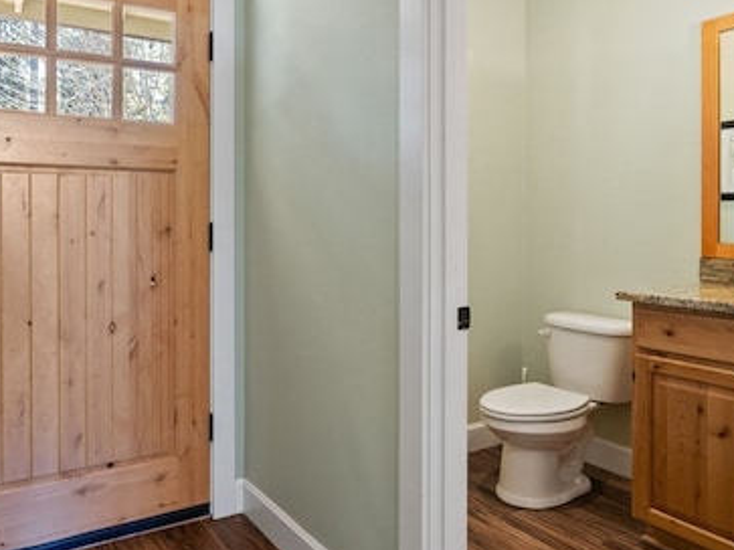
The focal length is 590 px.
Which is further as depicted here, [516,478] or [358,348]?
[516,478]

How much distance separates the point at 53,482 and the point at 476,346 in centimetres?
205

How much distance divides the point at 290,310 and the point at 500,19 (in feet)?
6.75

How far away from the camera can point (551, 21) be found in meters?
3.10

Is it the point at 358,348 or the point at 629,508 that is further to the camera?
the point at 629,508

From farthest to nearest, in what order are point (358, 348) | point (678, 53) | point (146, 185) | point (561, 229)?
point (561, 229)
point (678, 53)
point (146, 185)
point (358, 348)

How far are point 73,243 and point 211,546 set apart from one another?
1202mm

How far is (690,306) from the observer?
2.08 meters

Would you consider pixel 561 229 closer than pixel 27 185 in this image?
No

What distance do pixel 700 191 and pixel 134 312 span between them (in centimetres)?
235

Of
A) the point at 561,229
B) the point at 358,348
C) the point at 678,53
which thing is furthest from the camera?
the point at 561,229

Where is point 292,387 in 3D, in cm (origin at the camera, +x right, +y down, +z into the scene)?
(-28, 39, 209)

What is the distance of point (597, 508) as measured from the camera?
8.69 feet

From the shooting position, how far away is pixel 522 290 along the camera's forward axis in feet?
10.9

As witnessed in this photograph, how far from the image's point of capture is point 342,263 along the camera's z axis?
1.81 meters

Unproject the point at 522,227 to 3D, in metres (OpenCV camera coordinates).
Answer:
(0.82, -0.27, 3.30)

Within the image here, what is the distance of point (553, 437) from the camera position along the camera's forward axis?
2520 millimetres

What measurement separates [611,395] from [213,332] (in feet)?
5.78

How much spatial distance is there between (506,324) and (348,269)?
170cm

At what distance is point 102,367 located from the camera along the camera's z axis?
2.08 metres

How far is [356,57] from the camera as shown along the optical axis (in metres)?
1.70

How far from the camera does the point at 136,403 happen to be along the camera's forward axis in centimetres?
217

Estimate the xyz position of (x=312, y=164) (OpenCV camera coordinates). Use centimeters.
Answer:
(-19, -37, 193)
